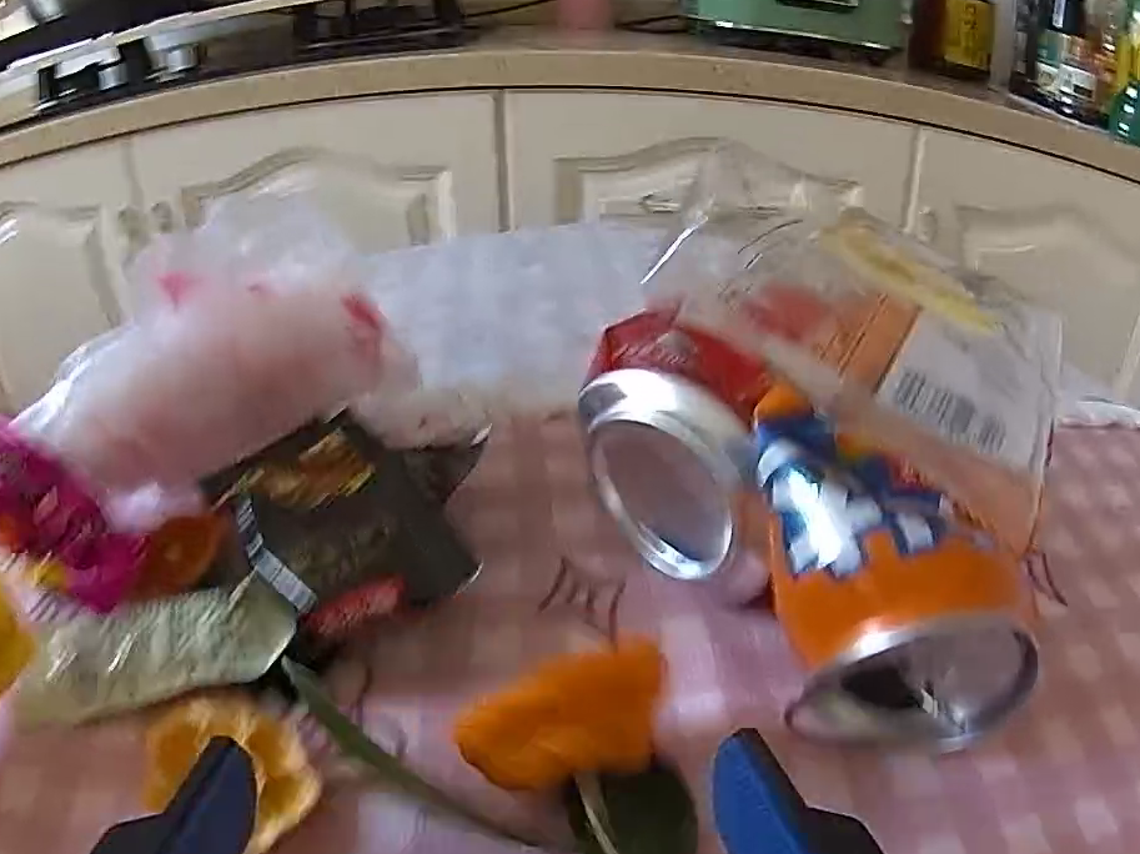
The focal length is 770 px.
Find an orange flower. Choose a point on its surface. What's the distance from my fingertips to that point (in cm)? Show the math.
Where the fingertips would meet: at (490, 756), depth ~ 12.9 cm
Orange flower: at (578, 712), depth ~ 15.1 cm
Forward = object depth - fingertip depth = 15.1 - 12.9 = 2.2 cm
Right of the fingertips ~ 1.8 cm
Down from the fingertips ~ -0.3 cm
Distance = sqrt(forward**2 + right**2 + down**2) = sqrt(2.2**2 + 1.8**2 + (-0.3)**2) = 2.9 cm
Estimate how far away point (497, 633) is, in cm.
19.6
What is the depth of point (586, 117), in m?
0.633
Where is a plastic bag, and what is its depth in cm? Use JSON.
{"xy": [904, 346], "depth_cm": 14.1}
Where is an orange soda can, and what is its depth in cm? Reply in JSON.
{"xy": [904, 611], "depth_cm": 12.7}
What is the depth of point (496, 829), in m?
0.154
